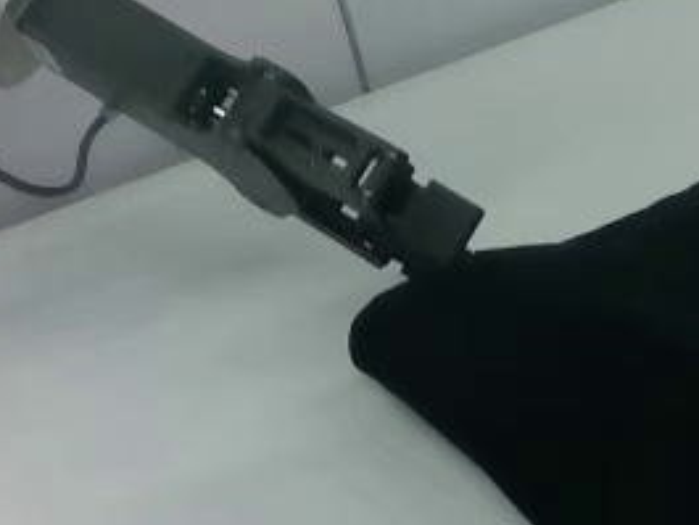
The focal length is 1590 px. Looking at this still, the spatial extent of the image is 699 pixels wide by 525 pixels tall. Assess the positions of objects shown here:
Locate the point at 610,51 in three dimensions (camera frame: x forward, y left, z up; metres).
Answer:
(0.744, -0.123, 0.099)

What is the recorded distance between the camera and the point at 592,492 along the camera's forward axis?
403 millimetres

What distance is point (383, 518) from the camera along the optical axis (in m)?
0.43

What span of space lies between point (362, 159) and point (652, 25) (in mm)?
314

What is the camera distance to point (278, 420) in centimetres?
50.2

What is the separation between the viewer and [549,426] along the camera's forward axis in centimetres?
43.7

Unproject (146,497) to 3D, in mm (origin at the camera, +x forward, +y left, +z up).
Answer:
(481, 60, -70)

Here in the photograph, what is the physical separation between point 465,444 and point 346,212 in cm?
10.1

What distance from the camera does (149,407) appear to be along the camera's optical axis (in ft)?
1.76

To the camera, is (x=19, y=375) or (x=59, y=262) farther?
(x=59, y=262)

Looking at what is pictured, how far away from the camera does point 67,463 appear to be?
1.690ft

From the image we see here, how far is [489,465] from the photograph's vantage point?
0.43 metres

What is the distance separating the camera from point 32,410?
22.00 inches

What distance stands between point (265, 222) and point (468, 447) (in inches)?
9.56

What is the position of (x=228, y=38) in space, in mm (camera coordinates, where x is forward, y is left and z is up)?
(787, 59, 110)

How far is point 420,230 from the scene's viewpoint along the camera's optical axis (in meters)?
0.51

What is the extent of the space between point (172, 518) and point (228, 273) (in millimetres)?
174

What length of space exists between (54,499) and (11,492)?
2.0 cm
